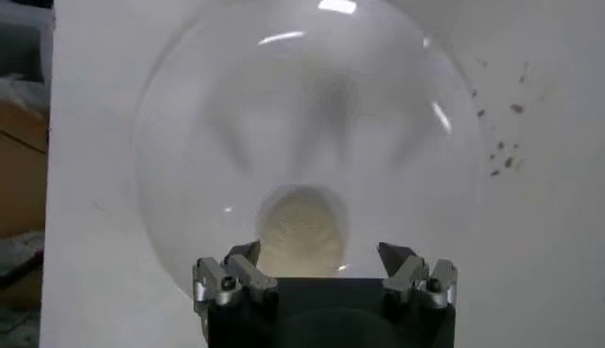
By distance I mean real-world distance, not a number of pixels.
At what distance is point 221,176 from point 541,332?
0.378m

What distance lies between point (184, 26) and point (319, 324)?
0.256 meters

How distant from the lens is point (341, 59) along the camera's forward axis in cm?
28.1

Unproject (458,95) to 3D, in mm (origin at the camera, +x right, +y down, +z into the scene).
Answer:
(147, -77, 296)

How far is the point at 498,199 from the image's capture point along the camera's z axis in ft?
1.033

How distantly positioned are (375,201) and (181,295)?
0.663ft

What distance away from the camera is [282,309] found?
0.143 meters

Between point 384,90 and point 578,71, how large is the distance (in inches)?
8.06

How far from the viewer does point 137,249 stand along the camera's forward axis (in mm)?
275

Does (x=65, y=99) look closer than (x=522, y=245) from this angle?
Yes

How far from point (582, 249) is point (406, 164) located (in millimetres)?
221

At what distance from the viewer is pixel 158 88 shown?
264mm

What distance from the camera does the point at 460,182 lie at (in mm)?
308

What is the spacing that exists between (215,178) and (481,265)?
28.3 cm

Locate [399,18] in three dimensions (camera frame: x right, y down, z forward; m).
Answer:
(0.085, -0.142, 0.279)

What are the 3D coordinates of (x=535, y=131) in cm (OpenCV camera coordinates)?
(23.4, -4.4, 31.2)

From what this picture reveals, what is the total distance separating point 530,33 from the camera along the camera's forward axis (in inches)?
11.85

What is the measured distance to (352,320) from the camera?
132mm

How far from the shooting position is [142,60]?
26.2 centimetres
